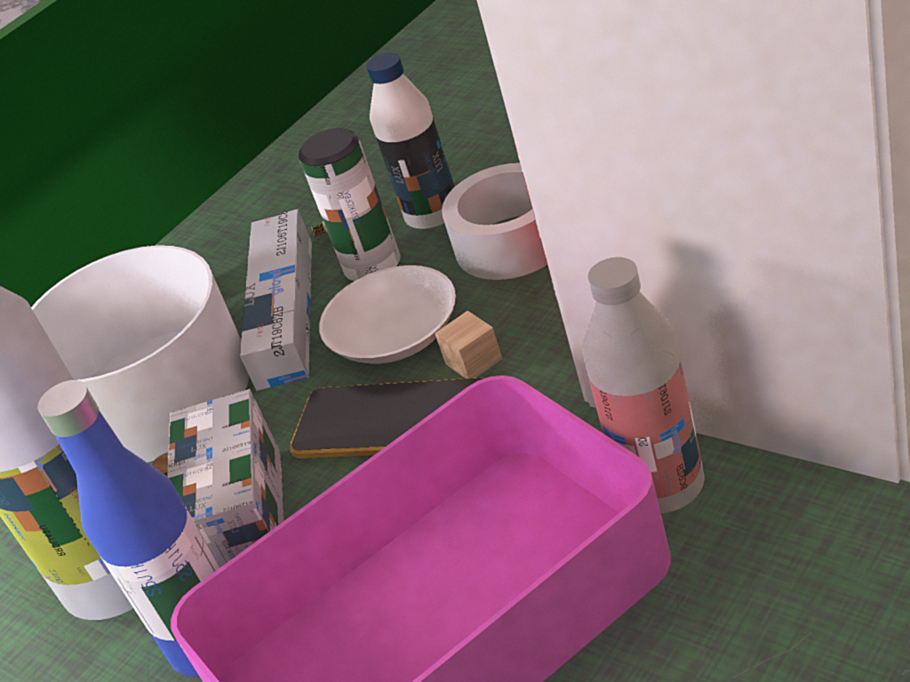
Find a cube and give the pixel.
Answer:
(468,345)

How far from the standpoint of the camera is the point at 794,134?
725 mm

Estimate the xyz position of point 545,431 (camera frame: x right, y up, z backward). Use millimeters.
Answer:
(62, -62, -924)

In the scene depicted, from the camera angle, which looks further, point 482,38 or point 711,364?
point 482,38

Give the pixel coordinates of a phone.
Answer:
(367, 416)

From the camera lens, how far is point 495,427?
0.95 meters

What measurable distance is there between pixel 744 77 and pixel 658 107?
6.2 cm

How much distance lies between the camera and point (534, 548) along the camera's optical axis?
897 millimetres

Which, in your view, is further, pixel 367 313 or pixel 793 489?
pixel 367 313

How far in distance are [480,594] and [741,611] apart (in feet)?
0.56

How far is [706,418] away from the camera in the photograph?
926 millimetres

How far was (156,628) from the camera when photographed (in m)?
0.86

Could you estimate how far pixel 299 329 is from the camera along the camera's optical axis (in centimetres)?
111.1

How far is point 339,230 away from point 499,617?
1.545ft

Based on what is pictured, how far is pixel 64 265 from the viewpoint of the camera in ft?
4.64

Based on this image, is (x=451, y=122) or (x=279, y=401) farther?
(x=451, y=122)

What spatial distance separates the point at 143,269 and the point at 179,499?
37.0cm

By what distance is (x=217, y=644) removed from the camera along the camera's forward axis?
87.3 cm

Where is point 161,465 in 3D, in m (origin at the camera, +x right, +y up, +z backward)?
(-0.222, -0.095, -1.011)
